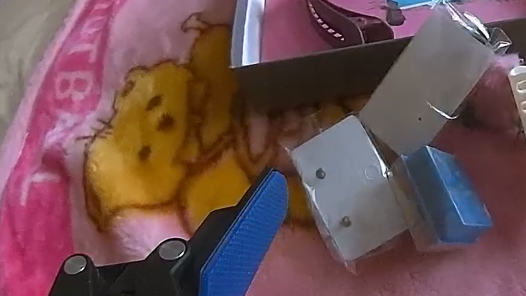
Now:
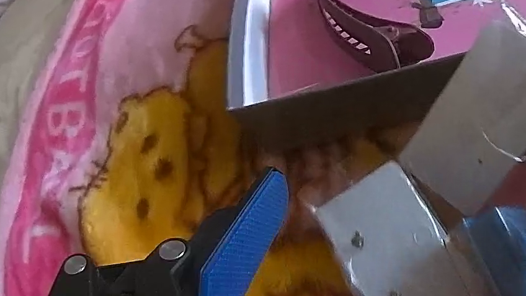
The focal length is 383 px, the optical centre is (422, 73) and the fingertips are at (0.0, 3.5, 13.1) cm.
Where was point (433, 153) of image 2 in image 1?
[384, 110]
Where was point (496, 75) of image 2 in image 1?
[435, 53]
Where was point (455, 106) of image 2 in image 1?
[403, 76]
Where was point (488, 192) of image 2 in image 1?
[424, 141]
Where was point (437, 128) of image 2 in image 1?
[388, 91]
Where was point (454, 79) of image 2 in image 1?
[402, 55]
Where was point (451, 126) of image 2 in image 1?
[399, 90]
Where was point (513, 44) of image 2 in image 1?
[449, 30]
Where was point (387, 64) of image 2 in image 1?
[354, 43]
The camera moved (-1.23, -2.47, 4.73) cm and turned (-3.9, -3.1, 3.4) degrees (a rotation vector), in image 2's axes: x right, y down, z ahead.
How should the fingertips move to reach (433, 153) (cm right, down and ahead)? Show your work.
In image 1: (384, 110)
Lens distortion: small
Without the rotation = (384, 110) rotated by (3.9, 3.1, -3.4) degrees = (406, 85)
Parallax in y = 85 - 153 = -68 px
Pixels from centre = 85 - 73 = 12 px
Depth = (focal length · move down - pixels from centre · move ahead) / parallax = (383 · (-2.47) - 12 · 4.73) / (-68) = (-946.01 - 56.76) / (-68) = -1002.77 / (-68) = 14.7 cm
Right of the camera = (x - centre x) · depth / focal length = (433 - 422) · 14.7 / 383 = 0.4 cm
Down from the camera = (y - centre y) · depth / focal length = (153 - 73) · 14.7 / 383 = 3.1 cm
From the fingertips = (right, down, depth) - fingertips = (0.4, 3.1, 14.7) - (0.0, 3.5, 13.1) = (0.4, -0.4, 1.6) cm
If I closed now, would that point be between the fingertips? no
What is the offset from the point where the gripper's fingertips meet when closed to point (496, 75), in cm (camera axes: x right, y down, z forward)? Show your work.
In image 1: (435, 53)
Lens distortion: small
Without the rotation = (435, 53) rotated by (3.9, 3.1, -3.4) degrees = (454, 25)
Parallax in y = 25 - 75 = -50 px
Pixels from centre = 25 - 73 = -48 px
Depth = (focal length · move down - pixels from centre · move ahead) / parallax = (383 · (-2.47) - (-48) · 4.73) / (-50) = (-946.01 - (-227.04)) / (-50) = -718.97 / (-50) = 14.4 cm
Right of the camera = (x - centre x) · depth / focal length = (496 - 422) · 14.4 / 383 = 2.8 cm
Down from the camera = (y - centre y) · depth / focal length = (75 - 73) · 14.4 / 383 = 0.1 cm
From the fingertips = (right, down, depth) - fingertips = (2.8, 0.1, 14.4) - (0.0, 3.5, 13.1) = (2.8, -3.4, 1.3) cm
If I closed now, would that point be between the fingertips? no
